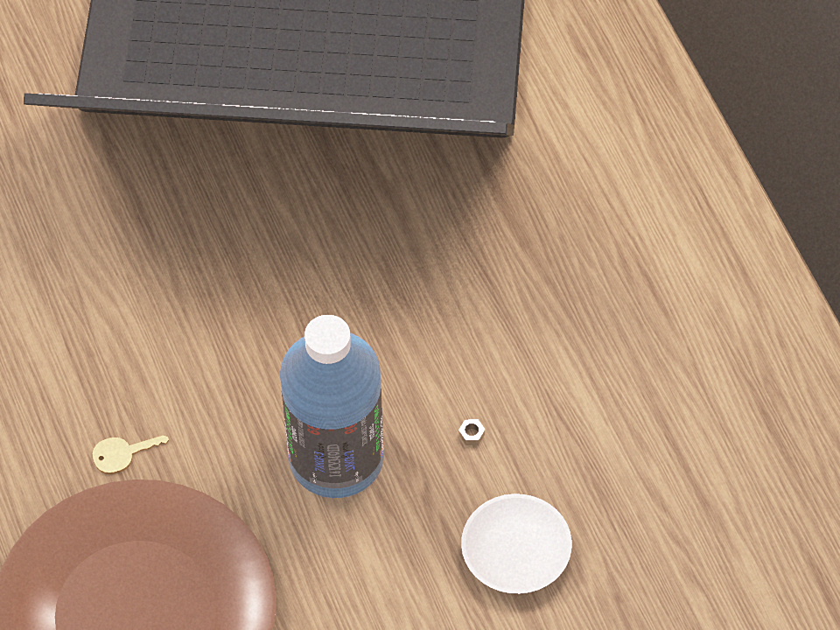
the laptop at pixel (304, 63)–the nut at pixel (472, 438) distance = 1 ft
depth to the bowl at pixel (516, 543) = 7 ft
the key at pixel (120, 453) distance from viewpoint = 7 ft
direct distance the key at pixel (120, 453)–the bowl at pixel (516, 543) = 1 ft
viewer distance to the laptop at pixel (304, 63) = 8 ft
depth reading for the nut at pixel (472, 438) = 7 ft
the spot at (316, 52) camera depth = 8 ft
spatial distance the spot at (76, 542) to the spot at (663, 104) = 2 ft
